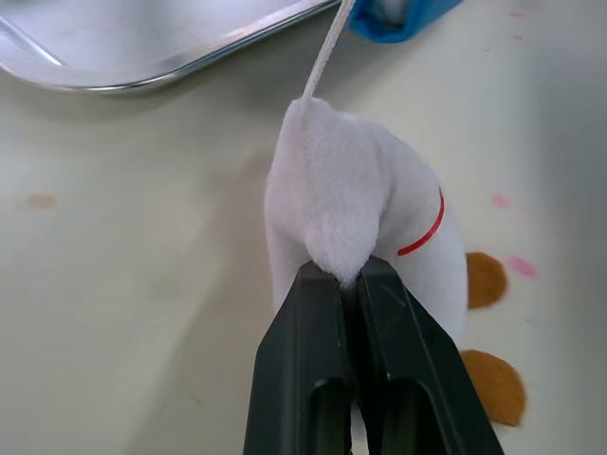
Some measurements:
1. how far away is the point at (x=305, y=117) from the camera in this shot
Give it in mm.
Looks like 84 mm.
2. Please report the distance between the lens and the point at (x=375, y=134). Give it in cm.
It's 9.3 cm away.
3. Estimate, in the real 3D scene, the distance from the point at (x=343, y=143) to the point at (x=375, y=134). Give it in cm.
Somewhere around 1.1 cm.
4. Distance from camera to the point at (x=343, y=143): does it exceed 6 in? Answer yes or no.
no
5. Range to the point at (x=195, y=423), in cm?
I'd estimate 9.7 cm.
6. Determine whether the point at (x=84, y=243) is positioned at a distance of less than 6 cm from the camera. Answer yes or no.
no
